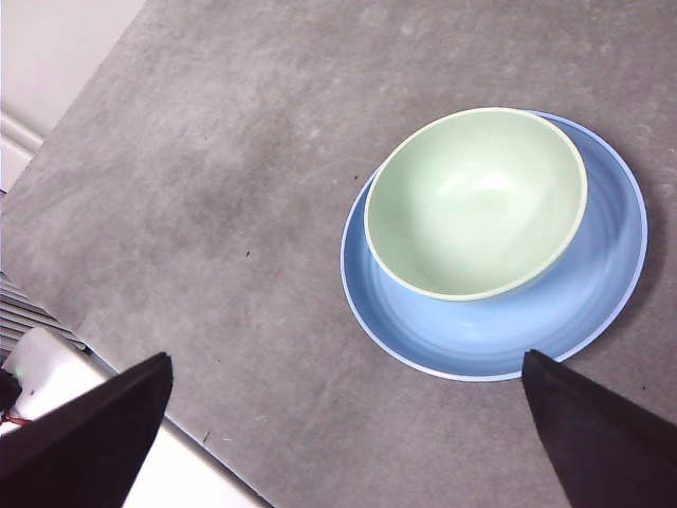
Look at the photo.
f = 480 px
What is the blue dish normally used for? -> Serving or holding food
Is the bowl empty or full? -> The bowl is empty.
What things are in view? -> A green bowl, a blue plate, a grey surface and gripper fingers
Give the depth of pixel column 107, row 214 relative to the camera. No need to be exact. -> Around 55 cm.
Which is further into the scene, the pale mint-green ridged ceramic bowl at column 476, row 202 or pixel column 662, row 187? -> The pale mint-green ridged ceramic bowl at column 476, row 202.
